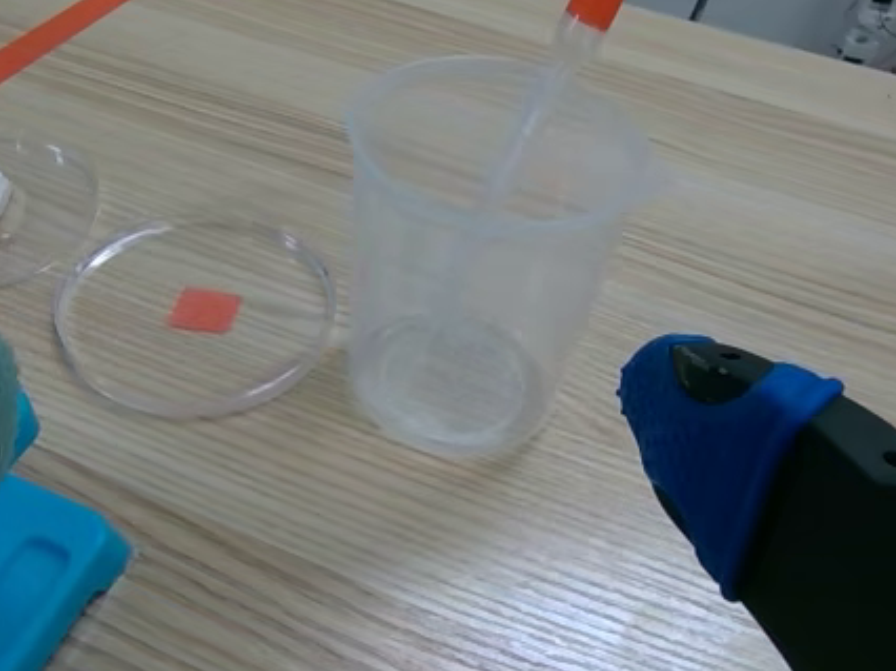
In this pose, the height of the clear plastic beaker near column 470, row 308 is 0.094 m.
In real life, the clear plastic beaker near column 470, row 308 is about 0.112 m long.
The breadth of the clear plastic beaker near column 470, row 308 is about 0.065 m.
